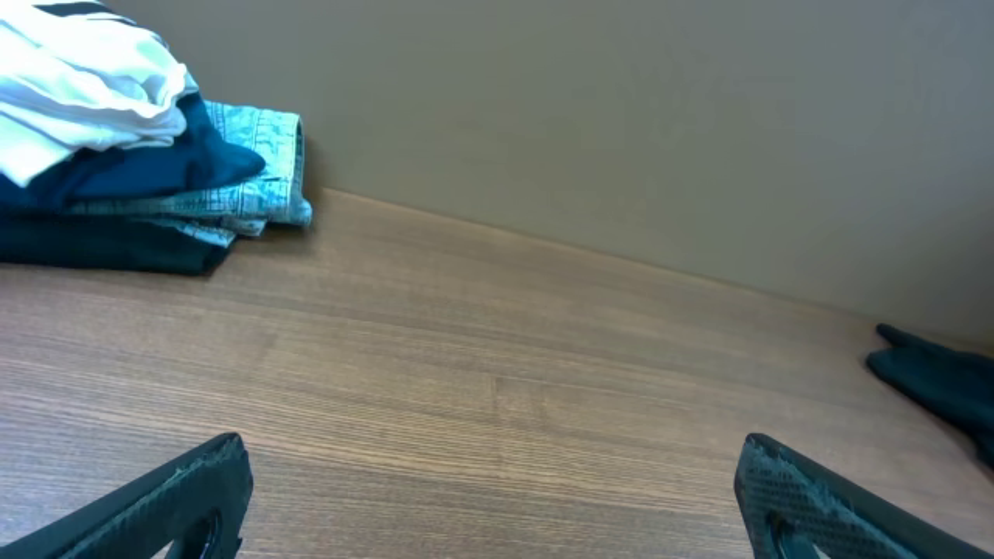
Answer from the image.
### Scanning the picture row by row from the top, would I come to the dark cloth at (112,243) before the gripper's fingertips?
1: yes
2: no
1

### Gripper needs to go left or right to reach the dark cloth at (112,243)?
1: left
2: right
1

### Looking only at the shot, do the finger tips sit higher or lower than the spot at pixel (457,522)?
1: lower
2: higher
2

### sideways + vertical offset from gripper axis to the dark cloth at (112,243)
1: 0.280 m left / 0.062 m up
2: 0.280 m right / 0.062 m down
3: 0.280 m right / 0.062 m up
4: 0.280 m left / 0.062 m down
4

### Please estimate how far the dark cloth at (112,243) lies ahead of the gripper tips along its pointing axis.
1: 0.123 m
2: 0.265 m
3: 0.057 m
2

